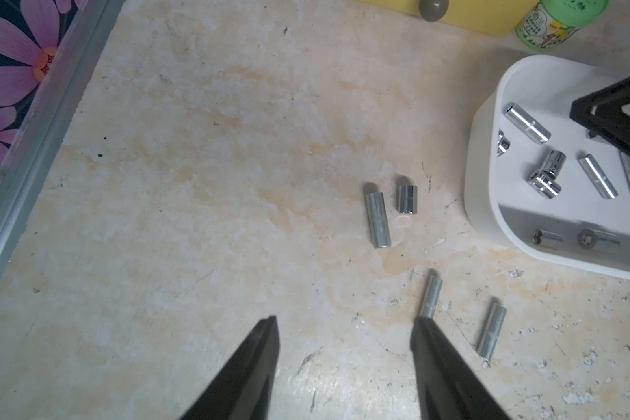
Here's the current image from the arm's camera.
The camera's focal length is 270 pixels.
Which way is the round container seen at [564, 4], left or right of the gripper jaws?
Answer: right
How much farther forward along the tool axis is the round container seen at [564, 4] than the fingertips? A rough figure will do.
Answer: 0.25 m
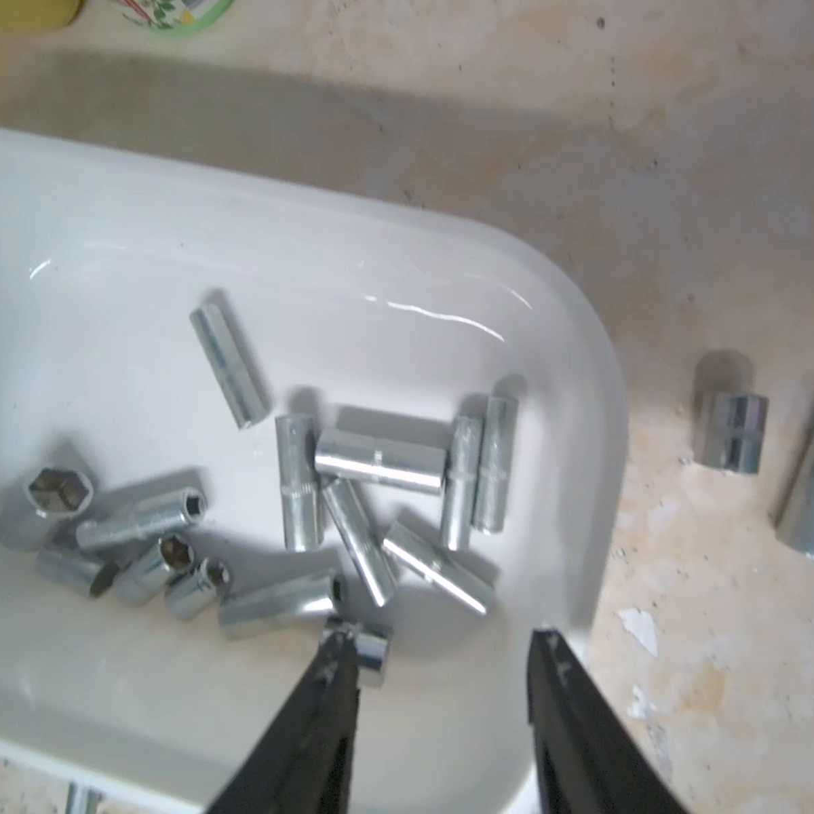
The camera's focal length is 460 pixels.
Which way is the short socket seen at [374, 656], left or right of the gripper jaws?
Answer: left
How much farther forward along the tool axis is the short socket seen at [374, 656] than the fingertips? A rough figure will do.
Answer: 0.05 m
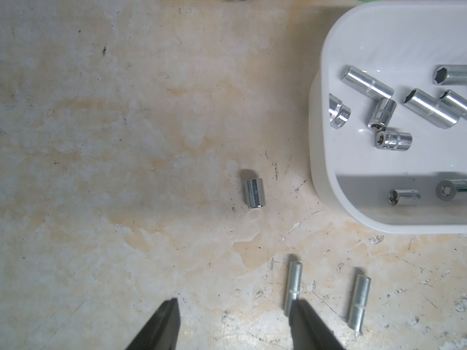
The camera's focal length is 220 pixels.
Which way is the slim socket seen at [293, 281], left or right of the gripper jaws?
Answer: right
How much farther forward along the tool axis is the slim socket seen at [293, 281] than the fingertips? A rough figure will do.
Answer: 0.08 m
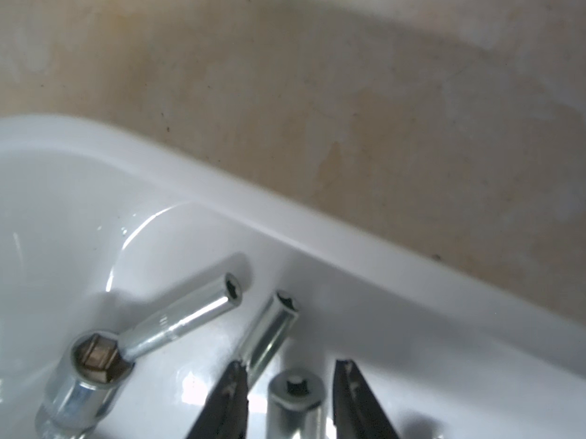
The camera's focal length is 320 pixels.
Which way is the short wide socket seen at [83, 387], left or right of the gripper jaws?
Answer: left
